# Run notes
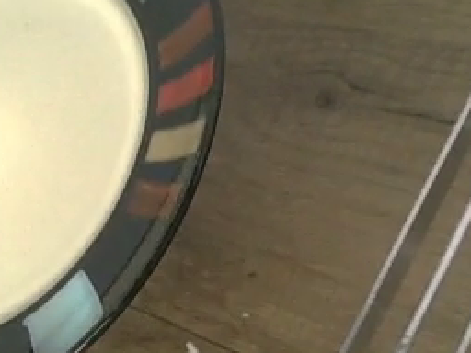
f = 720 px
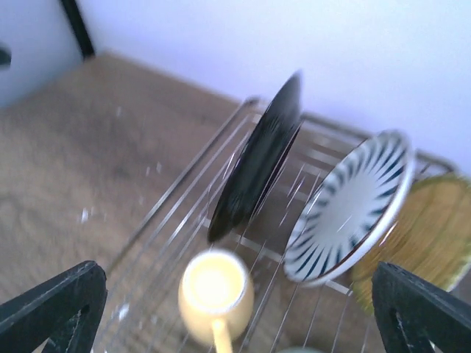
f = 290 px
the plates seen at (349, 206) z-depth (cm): 32.9
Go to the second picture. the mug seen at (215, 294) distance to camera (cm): 25.8
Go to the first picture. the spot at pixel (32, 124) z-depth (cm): 26.1
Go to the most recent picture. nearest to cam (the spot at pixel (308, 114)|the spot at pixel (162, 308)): spot at pixel (162, 308)
